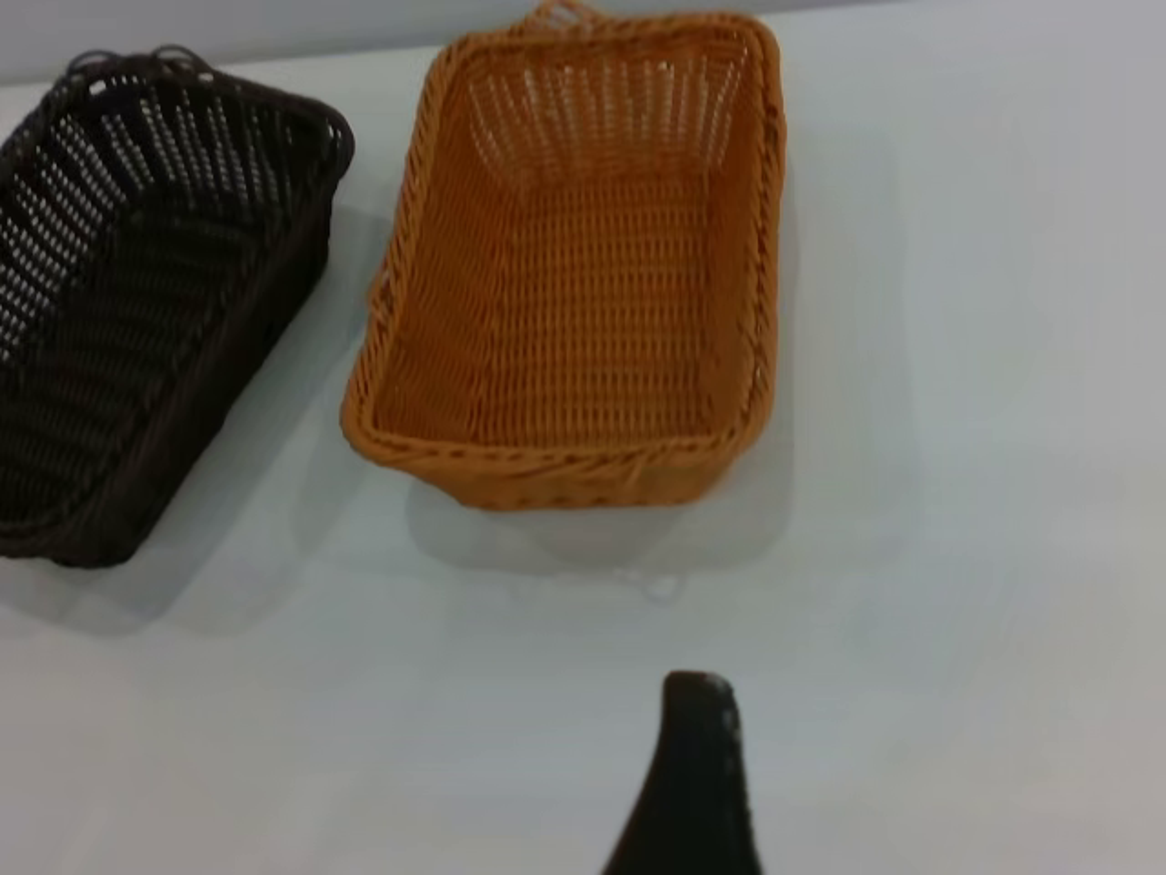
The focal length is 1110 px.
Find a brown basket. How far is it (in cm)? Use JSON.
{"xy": [583, 276], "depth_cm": 63.4}
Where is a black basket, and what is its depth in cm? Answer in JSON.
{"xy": [153, 303], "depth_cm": 67.6}
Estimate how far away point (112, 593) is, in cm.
57.9
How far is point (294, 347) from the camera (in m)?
0.650
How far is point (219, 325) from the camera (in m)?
0.560
